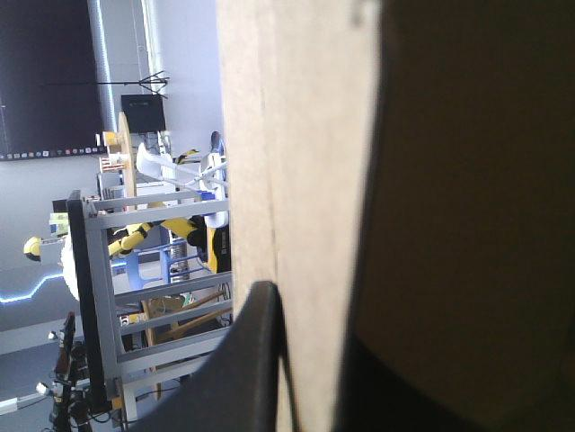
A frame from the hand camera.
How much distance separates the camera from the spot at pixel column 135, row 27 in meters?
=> approx. 4.86 m
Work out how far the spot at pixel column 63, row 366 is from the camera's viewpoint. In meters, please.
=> approx. 2.57 m
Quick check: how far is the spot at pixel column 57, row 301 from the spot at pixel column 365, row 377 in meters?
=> approx. 5.59 m
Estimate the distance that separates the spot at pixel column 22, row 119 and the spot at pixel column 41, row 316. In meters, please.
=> approx. 2.12 m
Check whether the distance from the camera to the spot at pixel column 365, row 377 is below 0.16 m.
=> yes
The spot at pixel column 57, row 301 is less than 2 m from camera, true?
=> no
